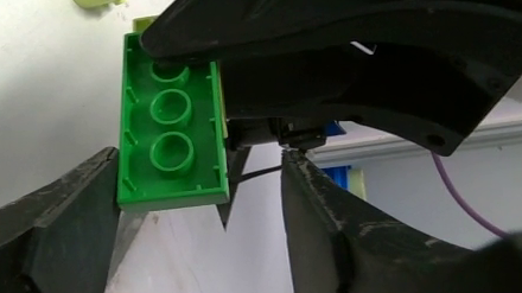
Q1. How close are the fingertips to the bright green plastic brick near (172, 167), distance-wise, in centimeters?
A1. My estimate: 1.3 cm.

